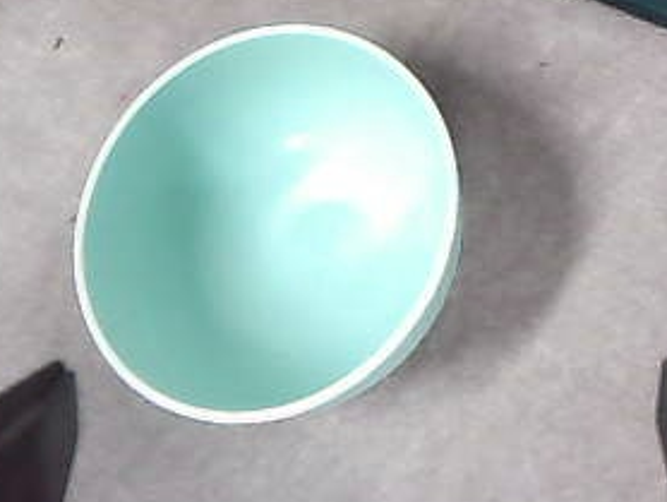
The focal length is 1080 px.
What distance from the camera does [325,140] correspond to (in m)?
0.365

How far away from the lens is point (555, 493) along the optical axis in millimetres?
317

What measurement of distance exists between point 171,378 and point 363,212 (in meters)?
0.085

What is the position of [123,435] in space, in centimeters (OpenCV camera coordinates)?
(-7.0, 6.1, 37.3)

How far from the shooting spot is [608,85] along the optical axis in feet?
1.127

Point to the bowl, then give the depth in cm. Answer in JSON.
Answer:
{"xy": [269, 222], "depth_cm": 37.0}

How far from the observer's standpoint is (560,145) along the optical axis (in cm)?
34.4

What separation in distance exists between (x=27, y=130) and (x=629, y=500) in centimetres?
26.1

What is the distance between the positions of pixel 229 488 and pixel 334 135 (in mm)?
118

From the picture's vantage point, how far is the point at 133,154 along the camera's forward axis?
1.154 ft

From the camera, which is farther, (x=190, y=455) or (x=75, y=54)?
(x=75, y=54)

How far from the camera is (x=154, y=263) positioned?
1.168 ft

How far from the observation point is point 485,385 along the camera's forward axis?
1.091 feet

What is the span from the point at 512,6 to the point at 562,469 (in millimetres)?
153

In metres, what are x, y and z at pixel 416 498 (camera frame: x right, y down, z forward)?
(0.025, 0.073, 0.331)

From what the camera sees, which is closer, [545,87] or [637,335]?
[637,335]

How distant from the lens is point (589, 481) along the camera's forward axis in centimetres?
31.4

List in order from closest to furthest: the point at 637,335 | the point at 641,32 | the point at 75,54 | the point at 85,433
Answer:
1. the point at 637,335
2. the point at 641,32
3. the point at 85,433
4. the point at 75,54
